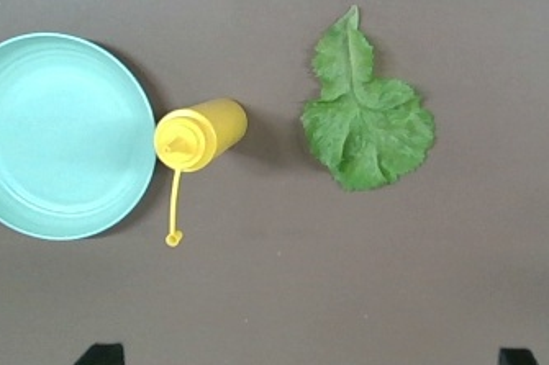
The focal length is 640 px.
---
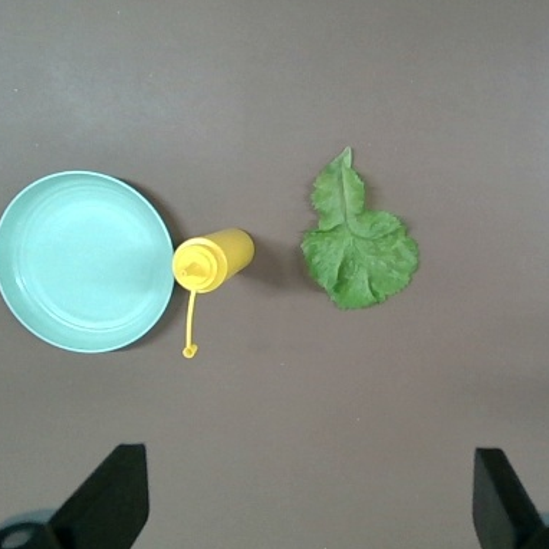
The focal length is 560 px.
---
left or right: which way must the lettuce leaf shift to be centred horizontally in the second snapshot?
Left.

